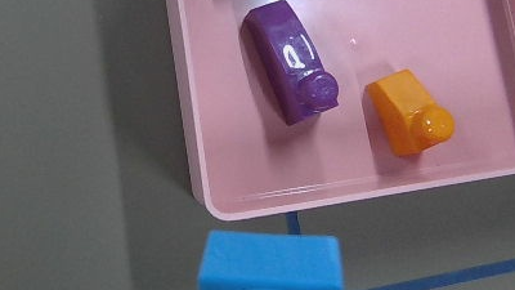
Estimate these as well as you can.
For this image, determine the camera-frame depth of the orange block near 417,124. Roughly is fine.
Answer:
45 cm from the camera.
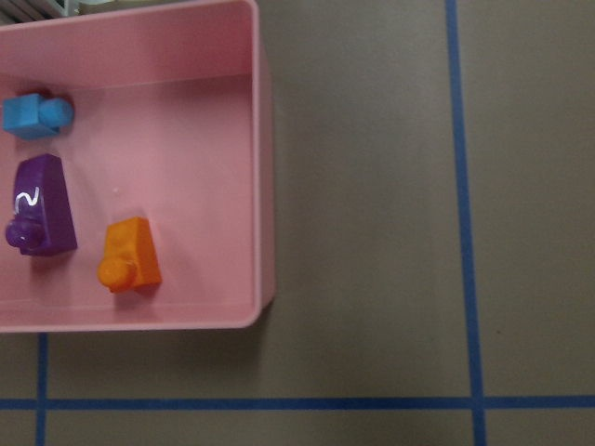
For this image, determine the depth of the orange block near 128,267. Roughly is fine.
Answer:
35 cm from the camera.
